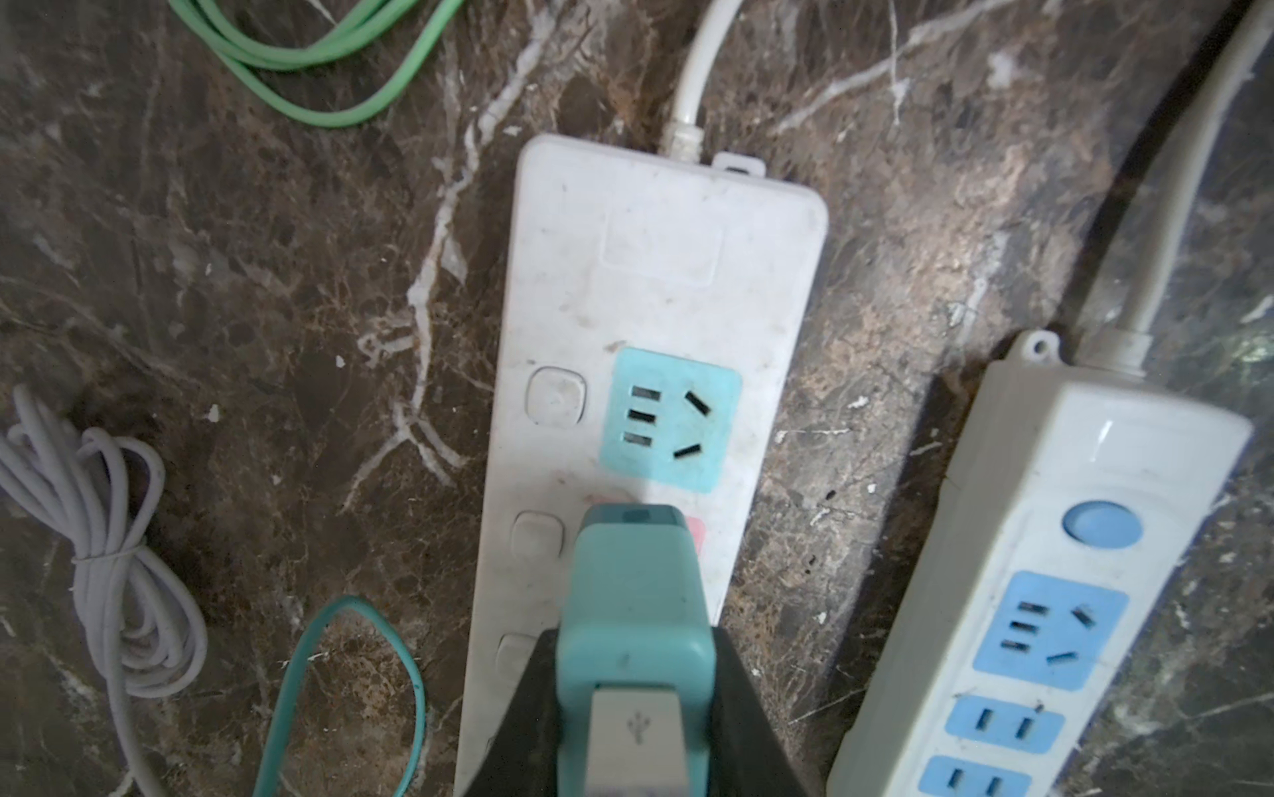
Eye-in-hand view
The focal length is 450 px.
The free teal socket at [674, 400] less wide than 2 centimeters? No
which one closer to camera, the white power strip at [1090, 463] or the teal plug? The teal plug
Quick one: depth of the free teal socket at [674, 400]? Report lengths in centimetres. Around 12.1 centimeters
